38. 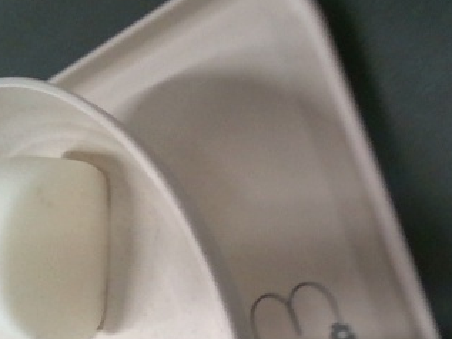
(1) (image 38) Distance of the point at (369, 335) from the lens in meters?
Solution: 0.210m
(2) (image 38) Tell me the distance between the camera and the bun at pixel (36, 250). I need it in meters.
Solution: 0.173m
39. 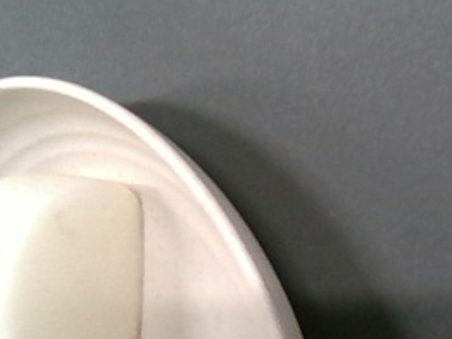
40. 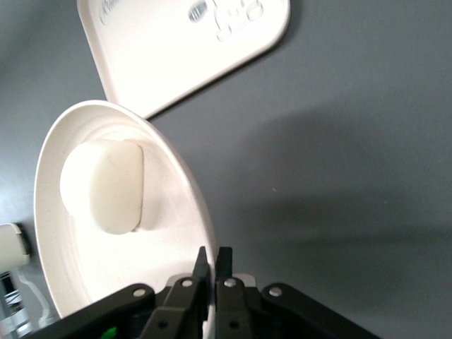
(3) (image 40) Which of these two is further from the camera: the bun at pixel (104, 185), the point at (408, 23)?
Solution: the point at (408, 23)
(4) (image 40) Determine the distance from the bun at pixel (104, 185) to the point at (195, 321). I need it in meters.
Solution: 0.101m
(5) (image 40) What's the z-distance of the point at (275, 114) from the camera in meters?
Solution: 0.281m
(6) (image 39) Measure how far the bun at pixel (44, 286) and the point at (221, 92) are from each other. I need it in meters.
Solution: 0.065m
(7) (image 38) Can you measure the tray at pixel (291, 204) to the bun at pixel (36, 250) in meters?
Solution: 0.098m
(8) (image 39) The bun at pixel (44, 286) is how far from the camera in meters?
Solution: 0.172m
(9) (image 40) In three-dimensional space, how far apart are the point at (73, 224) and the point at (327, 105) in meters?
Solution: 0.257m
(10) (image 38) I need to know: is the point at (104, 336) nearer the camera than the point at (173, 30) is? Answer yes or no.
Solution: yes
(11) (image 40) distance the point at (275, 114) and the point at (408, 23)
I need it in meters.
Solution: 0.128m
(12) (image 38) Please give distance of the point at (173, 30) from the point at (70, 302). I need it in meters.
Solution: 0.117m
